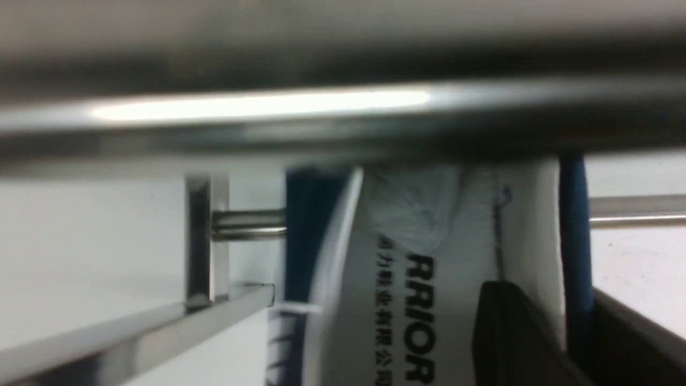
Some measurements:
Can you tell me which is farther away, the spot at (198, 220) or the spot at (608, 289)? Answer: the spot at (608, 289)
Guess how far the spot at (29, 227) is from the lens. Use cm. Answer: roughly 22.3cm
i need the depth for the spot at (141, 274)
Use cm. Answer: roughly 21.8cm
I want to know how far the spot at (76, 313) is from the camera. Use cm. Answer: roughly 22.0cm
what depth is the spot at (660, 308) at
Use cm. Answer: roughly 23.8cm
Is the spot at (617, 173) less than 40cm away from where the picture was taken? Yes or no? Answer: yes
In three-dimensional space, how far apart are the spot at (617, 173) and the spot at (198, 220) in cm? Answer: roughly 19.2cm
